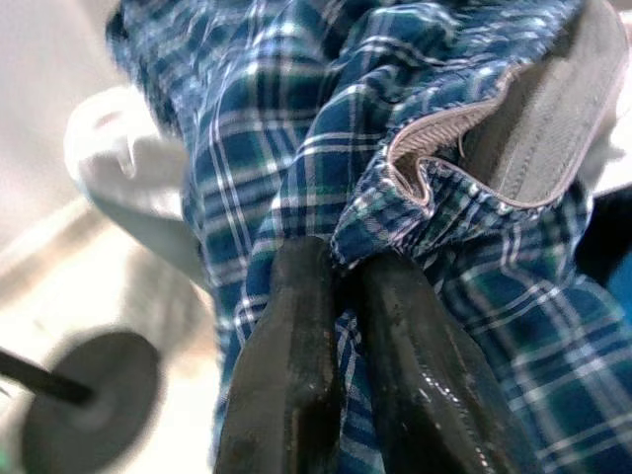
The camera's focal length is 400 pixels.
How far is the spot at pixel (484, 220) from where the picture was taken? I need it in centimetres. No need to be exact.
10 centimetres
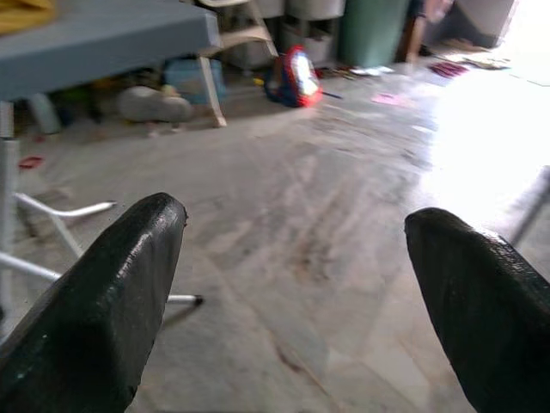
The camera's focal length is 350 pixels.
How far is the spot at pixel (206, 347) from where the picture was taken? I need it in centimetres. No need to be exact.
86 centimetres
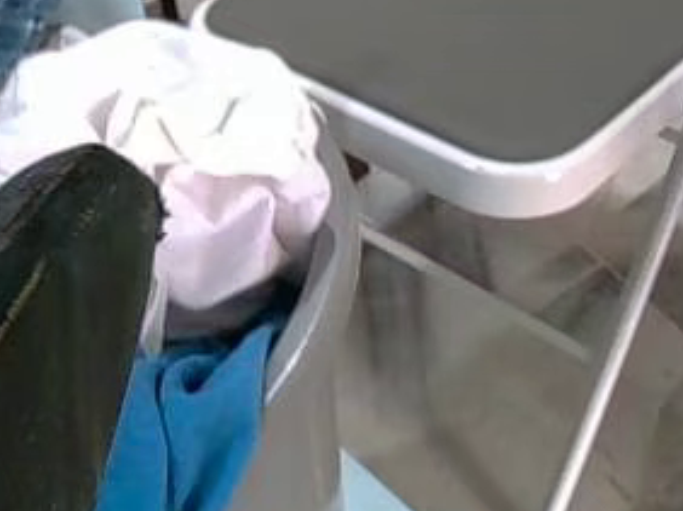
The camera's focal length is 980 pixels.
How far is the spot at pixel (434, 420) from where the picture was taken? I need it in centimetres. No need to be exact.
101 centimetres
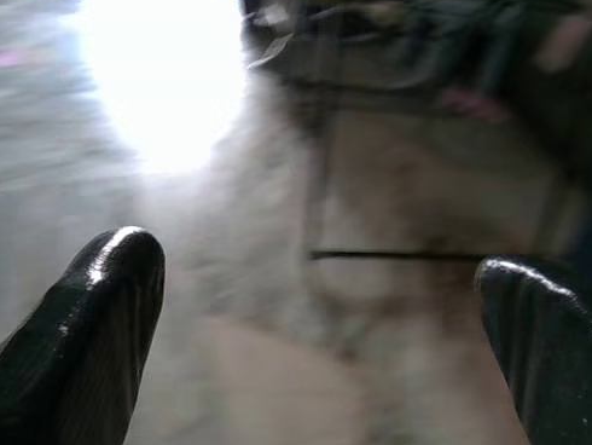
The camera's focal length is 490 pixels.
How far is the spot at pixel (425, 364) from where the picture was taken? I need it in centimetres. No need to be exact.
89 centimetres
